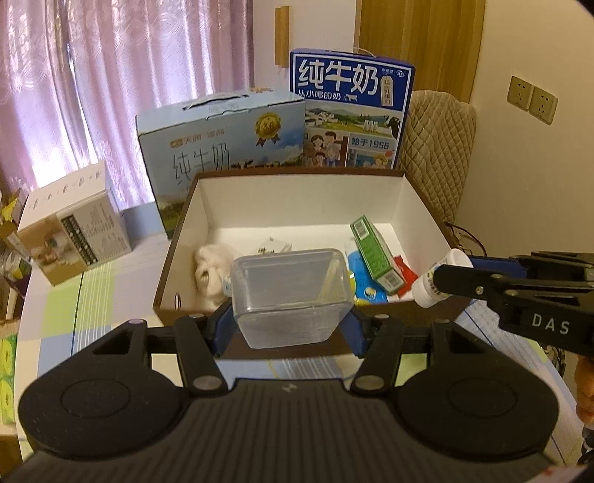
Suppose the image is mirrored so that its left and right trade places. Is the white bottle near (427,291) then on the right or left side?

Left

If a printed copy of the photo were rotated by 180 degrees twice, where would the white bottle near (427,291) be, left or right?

Right

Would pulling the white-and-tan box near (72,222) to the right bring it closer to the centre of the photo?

Yes

